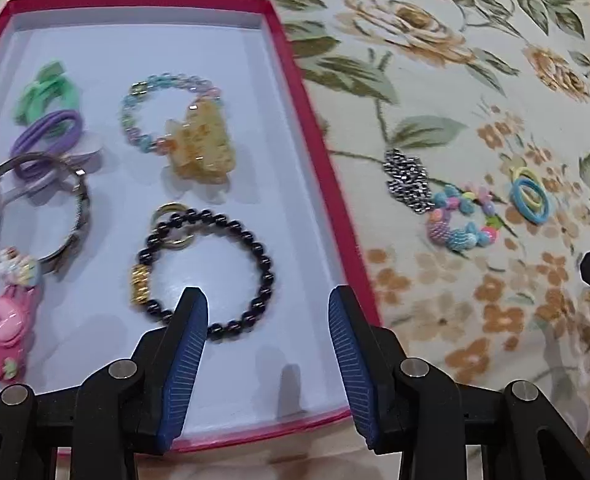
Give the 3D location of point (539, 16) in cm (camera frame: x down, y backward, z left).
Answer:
(-38.7, -49.5, -46.0)

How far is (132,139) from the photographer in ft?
0.644

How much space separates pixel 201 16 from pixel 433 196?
22.0cm

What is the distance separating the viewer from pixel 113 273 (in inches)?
6.47

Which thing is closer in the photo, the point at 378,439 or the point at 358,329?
the point at 378,439

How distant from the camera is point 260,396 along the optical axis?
0.163 metres

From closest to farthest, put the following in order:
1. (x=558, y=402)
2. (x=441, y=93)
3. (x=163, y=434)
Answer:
(x=163, y=434), (x=558, y=402), (x=441, y=93)

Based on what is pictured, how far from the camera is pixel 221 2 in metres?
0.248

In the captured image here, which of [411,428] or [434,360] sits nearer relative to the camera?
[411,428]

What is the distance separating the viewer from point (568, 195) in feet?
0.936

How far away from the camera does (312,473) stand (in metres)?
0.146

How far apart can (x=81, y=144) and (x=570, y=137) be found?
462mm

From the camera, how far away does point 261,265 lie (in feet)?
0.611

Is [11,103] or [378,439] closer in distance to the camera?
[378,439]

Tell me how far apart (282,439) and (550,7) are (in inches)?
31.11

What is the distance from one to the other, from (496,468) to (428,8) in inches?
17.99

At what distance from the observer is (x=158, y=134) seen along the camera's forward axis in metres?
0.203

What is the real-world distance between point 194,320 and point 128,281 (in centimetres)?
7.9

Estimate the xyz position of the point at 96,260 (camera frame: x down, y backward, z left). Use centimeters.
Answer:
(1.2, -16.4, 9.5)

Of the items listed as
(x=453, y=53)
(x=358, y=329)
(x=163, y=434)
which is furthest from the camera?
(x=453, y=53)

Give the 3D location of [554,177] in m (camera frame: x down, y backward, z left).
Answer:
(-0.051, -0.292, -0.245)

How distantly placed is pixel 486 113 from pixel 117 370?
346 mm

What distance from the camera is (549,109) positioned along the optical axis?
0.348 metres
